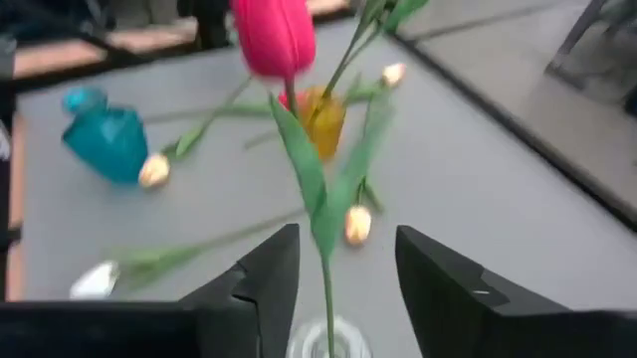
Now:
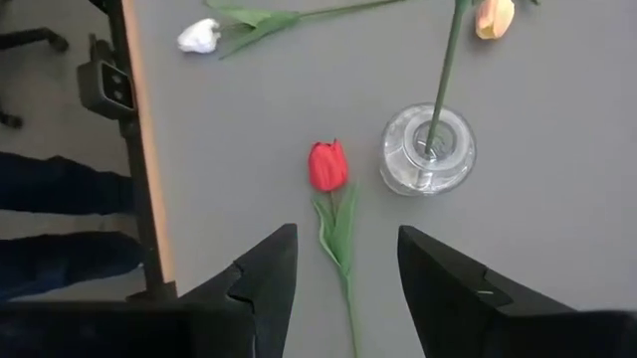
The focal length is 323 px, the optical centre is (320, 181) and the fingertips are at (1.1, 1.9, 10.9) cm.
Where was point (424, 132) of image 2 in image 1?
[324, 345]
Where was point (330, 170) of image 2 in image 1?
out of view
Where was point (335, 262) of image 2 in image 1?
out of view
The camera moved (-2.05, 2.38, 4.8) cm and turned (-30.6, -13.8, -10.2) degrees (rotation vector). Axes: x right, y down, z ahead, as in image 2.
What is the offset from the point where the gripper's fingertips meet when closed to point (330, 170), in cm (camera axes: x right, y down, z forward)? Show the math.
Same point in image 1: out of view, so can't triangulate
Depth by eye ≈ 29.3 cm
Right of the camera = (x - centre x) × depth / focal length = (330 - 320) × 29.3 / 323 = 0.9 cm
Down from the camera = (y - centre y) × depth / focal length = (170 - 181) × 29.3 / 323 = -1.0 cm
Offset = (right, down, depth) - fingertips = (0.9, -1.0, 29.3) - (1.1, 1.9, 10.9) = (-0.2, -2.9, 18.4) cm
If I closed now, would that point be between the fingertips? no
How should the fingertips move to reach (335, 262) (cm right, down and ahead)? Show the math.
Same point in image 1: out of view, so can't triangulate
Depth by eye ≈ 29.8 cm
Right of the camera = (x - centre x) × depth / focal length = (335 - 320) × 29.8 / 323 = 1.4 cm
Down from the camera = (y - centre y) × depth / focal length = (262 - 181) × 29.8 / 323 = 7.5 cm
Offset = (right, down, depth) - fingertips = (1.4, 7.5, 29.8) - (1.1, 1.9, 10.9) = (0.3, 5.6, 18.9) cm
If I closed now, would that point be between the fingertips? no
